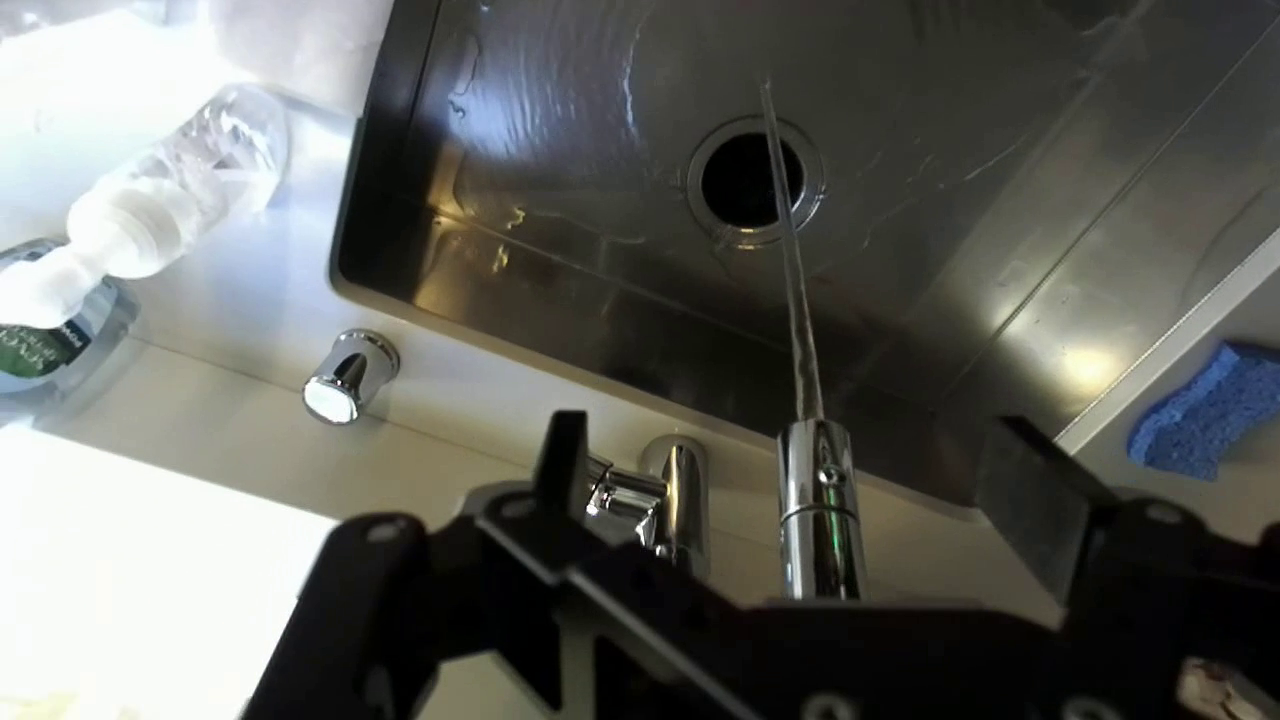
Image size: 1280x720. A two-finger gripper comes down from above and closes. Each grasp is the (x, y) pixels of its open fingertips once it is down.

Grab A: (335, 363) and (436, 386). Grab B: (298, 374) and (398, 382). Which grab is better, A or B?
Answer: B

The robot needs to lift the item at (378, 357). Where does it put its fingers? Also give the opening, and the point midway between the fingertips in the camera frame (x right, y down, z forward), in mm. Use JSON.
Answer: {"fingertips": [[297, 370], [398, 385]], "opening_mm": 68, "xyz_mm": [-205, 10, 506]}

